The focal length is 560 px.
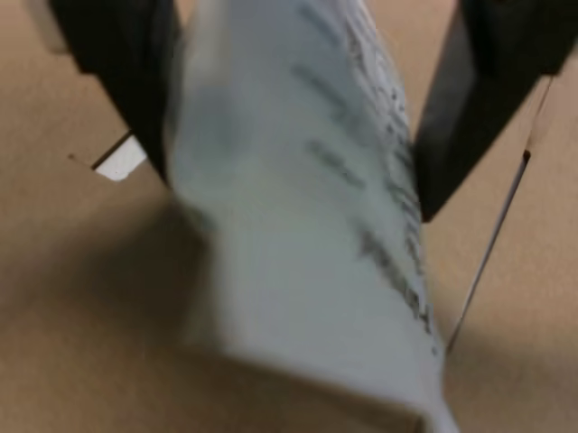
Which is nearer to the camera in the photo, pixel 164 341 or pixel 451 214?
pixel 164 341

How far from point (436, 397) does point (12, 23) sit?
0.438 ft

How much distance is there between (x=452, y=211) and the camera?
0.128 metres

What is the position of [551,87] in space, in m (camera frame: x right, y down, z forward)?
(0.073, -0.036, 0.159)

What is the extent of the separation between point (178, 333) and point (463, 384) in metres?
0.054

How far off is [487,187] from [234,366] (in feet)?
0.244

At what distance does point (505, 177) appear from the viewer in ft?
0.448

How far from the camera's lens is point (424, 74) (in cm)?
15.4

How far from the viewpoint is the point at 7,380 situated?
0.308 feet

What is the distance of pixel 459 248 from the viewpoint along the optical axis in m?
0.123

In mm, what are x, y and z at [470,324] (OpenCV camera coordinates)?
(36, 22, 112)

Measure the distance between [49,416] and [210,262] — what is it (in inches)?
1.52

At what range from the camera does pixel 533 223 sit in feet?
0.425

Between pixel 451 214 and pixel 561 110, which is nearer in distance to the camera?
pixel 451 214

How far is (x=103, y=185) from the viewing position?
11.9 cm

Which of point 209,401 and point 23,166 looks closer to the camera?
point 209,401

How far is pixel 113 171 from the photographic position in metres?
0.122

